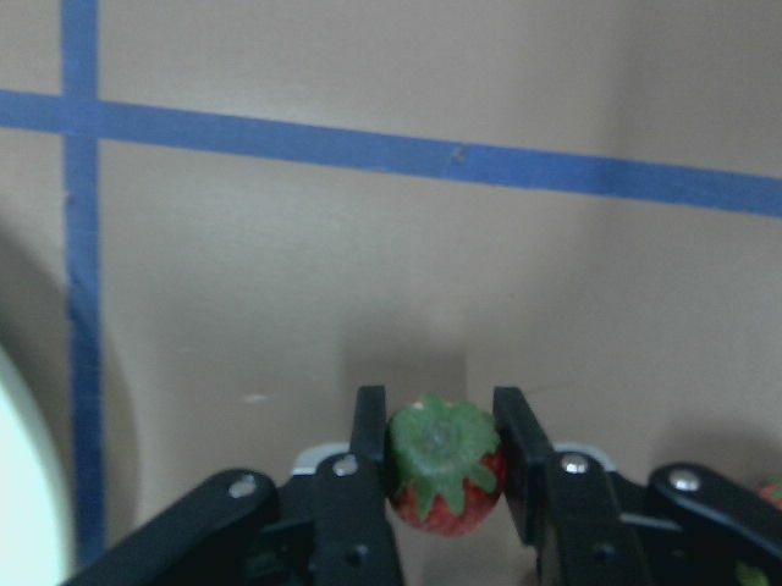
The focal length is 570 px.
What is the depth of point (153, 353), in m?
0.162
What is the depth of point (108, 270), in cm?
15.7
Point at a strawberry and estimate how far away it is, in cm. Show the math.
Pixel: (446, 487)
Edge pixels: (447, 403), (447, 536)
Apparent span = 536 − 403 = 133 px
Actual span ≈ 3.1 cm
Distance from the camera = focal length × actual span ÷ apparent span = 570 × 3.1 ÷ 133 = 13.3 cm
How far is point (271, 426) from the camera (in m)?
0.166
